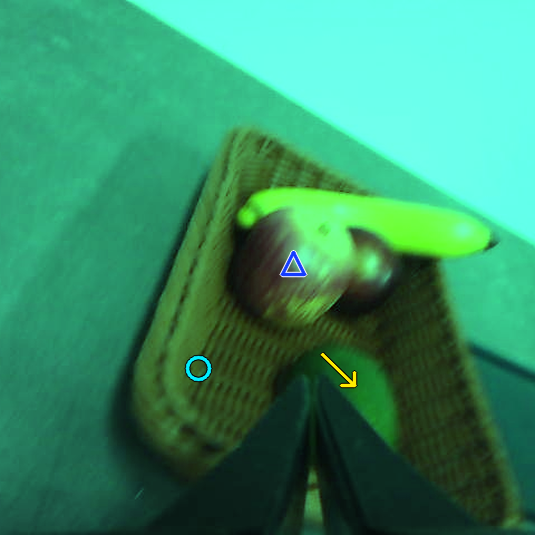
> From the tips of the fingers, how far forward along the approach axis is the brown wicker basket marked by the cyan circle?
Roughly 129 millimeters
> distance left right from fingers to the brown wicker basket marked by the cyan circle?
62 millimeters left
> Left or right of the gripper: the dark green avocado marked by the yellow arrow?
Right
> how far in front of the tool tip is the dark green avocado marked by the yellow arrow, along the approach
Roughly 109 millimeters
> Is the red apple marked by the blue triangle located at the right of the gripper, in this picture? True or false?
False
